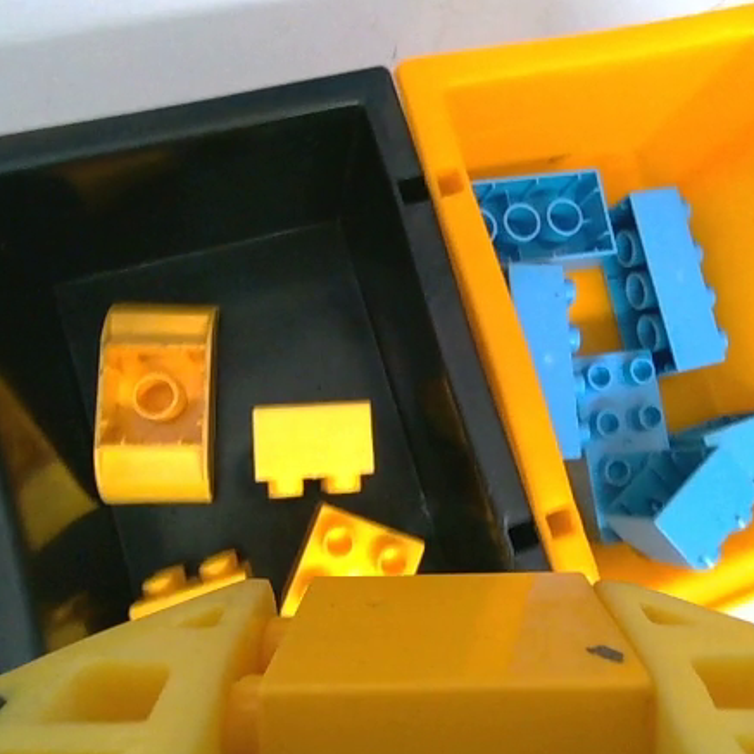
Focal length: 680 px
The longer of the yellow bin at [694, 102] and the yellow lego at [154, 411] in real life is the yellow bin.
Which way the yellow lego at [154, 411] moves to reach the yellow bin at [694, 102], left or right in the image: right.
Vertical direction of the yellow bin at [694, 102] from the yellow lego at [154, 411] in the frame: up
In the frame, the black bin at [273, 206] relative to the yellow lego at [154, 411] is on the right.
